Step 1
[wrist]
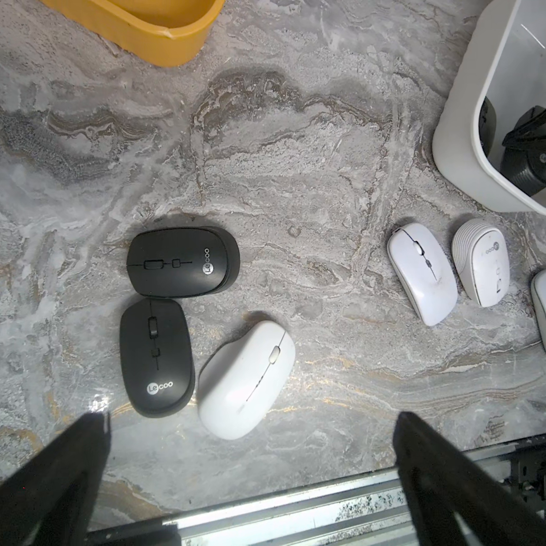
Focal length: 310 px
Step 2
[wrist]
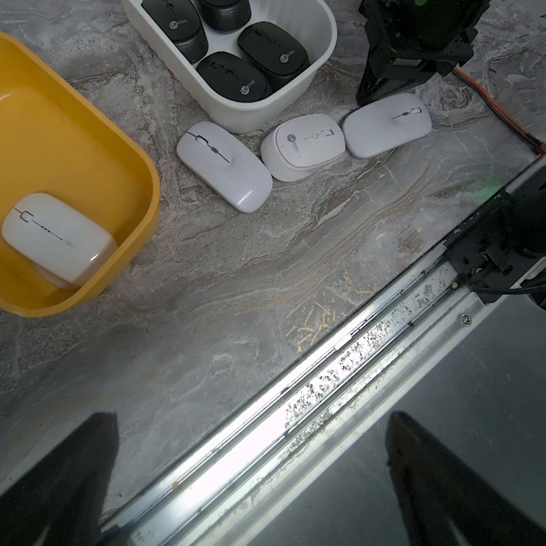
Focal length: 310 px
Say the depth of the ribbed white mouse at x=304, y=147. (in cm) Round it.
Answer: 33
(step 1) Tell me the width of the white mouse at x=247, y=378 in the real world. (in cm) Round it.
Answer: 7
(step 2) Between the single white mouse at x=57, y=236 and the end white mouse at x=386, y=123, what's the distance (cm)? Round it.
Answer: 37
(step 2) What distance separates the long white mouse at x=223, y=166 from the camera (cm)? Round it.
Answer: 32
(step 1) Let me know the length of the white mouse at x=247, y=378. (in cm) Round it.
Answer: 11
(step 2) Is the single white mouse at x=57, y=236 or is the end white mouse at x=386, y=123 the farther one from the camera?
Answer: end white mouse
